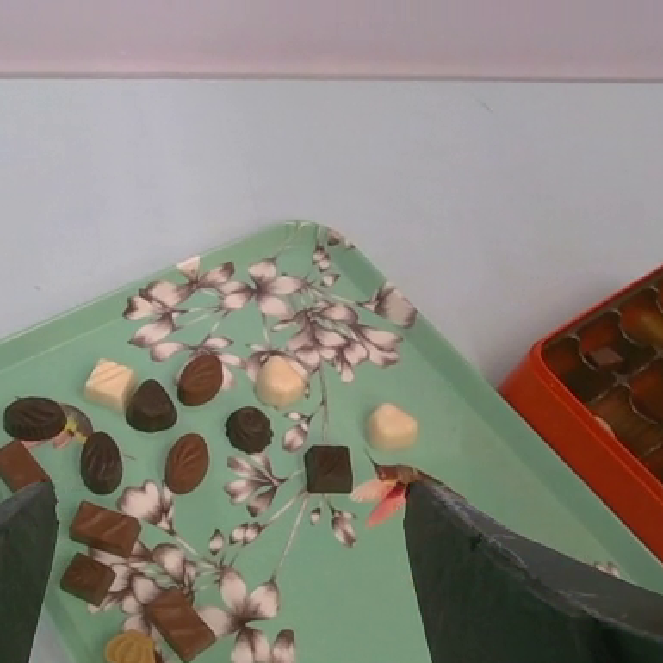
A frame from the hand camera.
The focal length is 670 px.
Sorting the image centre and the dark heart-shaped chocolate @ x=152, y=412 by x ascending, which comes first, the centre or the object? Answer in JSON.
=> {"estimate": "the object"}
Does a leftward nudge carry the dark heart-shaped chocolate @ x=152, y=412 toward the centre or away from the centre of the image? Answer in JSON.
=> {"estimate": "away from the centre"}
